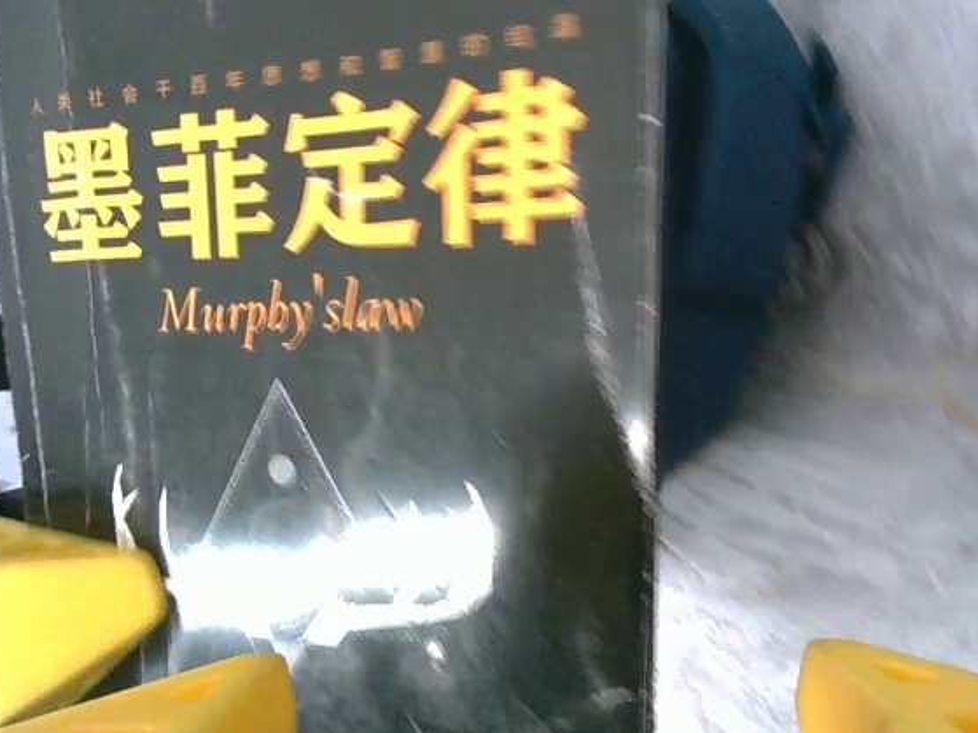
Someone sees this photo reflected in a mirror. Which half, left or right, should they look at to find the black book @ <329, 249>?
Answer: right
Imagine wiping the image blank with a sideways stroke beginning at the right border. Does the black book @ <329, 249> vanish ahead of the centre point?
Answer: no
